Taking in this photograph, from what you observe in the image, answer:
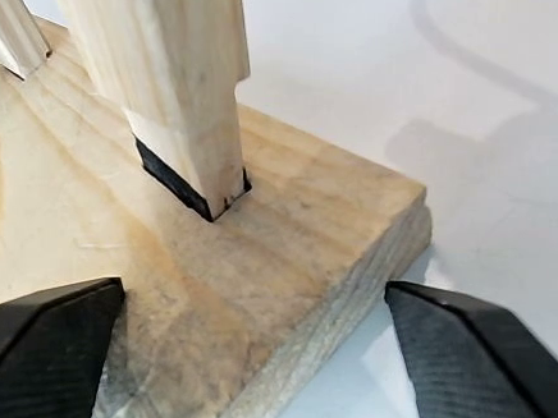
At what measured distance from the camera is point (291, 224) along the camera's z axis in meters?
0.10

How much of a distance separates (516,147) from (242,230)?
9.3cm

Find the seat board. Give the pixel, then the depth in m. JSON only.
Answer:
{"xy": [255, 278], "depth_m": 0.090}

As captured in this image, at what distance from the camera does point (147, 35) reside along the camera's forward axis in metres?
0.07

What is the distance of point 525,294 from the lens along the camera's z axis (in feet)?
0.34

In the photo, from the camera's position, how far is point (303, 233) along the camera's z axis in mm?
93

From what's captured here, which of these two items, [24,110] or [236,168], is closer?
[236,168]

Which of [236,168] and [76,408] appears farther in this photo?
[236,168]

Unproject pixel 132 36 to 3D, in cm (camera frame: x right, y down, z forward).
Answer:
(-2.6, -3.0, 7.1)

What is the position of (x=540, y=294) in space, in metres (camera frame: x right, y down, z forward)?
(0.067, 0.023, 0.104)

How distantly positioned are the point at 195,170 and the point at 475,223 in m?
0.08

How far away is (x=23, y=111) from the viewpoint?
172 millimetres

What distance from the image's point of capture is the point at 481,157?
133 millimetres

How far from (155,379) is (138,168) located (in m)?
0.07

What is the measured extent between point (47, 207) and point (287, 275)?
0.09 metres

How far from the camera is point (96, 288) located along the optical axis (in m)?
0.08

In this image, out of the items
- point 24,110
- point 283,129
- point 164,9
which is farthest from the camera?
point 24,110

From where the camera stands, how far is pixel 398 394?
9.7 cm
